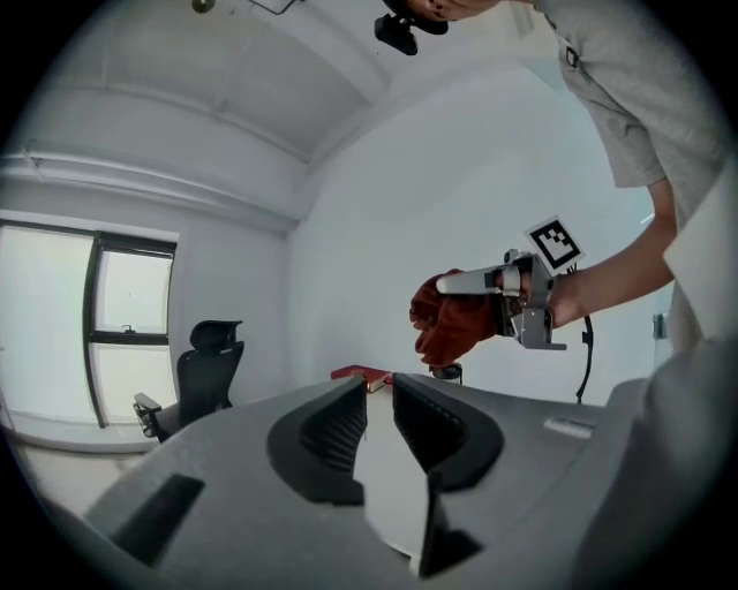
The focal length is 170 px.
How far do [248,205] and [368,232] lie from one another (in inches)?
45.07

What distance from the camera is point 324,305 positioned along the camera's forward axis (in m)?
1.25

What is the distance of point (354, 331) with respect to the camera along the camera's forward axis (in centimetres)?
105.3

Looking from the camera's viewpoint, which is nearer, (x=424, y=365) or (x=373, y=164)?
(x=424, y=365)

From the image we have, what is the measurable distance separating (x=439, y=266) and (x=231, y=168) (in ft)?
6.92

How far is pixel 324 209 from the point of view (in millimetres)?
1355

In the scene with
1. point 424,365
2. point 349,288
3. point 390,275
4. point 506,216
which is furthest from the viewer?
point 349,288

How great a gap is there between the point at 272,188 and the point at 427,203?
1759 mm

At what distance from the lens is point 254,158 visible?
1.42m

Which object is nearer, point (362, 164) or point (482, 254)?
point (482, 254)

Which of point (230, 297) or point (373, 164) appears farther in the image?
point (230, 297)

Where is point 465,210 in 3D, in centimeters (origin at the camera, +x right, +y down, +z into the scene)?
(42.2, -37.9, 69.4)

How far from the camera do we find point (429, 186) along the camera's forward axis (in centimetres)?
80.6

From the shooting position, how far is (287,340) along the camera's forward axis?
157.5 cm

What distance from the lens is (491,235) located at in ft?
2.05

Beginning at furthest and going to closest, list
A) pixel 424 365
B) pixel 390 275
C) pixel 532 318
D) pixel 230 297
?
pixel 230 297 → pixel 390 275 → pixel 424 365 → pixel 532 318

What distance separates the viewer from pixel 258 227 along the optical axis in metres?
1.60

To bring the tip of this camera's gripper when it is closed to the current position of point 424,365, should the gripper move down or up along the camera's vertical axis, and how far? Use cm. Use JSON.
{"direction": "down", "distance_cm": 29.3}

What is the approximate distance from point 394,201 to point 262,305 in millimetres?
1523

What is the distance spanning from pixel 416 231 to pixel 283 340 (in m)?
1.61

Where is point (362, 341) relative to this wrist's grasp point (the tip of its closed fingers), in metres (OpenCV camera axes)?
(-0.066, 0.236, 0.899)

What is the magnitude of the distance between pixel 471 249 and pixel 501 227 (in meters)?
0.16

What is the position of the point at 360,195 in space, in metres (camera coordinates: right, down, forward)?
(-0.084, -0.679, 1.107)

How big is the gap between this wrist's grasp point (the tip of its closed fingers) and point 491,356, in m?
0.68

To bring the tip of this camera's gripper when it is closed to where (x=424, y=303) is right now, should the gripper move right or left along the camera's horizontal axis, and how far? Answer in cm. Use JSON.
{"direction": "right", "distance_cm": 6.7}

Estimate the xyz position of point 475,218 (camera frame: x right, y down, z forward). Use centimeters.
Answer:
(45.4, -33.0, 66.5)

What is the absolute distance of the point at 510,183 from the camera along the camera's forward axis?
1.844 feet
